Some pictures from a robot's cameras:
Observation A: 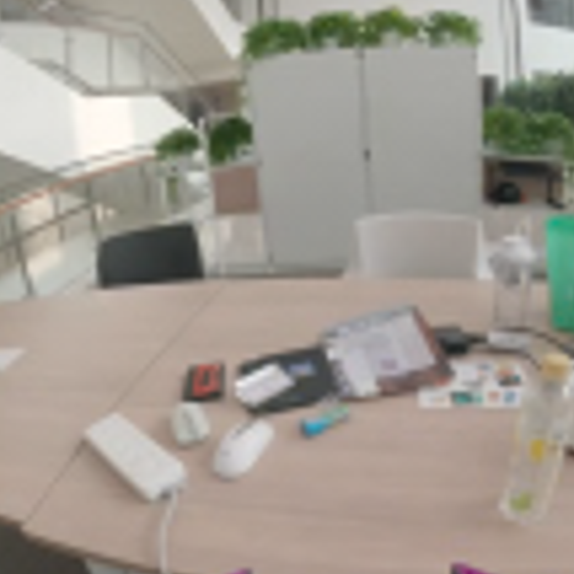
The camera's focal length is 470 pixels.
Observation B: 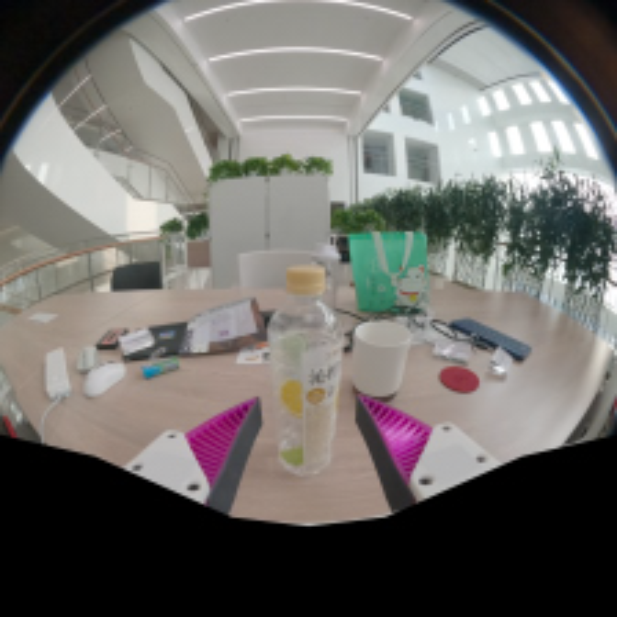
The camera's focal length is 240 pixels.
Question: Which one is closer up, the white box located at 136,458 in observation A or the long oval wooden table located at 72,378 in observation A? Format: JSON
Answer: {"result": "white box"}

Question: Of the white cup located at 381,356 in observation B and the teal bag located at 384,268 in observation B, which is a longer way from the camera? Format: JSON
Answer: {"result": "teal bag"}

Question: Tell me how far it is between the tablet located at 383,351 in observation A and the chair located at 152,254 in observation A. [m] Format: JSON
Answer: {"result_m": 1.287}

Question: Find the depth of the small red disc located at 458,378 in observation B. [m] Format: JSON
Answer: {"result_m": 0.384}

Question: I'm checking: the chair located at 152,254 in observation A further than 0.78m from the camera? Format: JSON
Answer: {"result": true}

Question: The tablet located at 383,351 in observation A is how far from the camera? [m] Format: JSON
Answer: {"result_m": 0.889}

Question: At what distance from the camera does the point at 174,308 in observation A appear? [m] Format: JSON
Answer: {"result_m": 1.325}

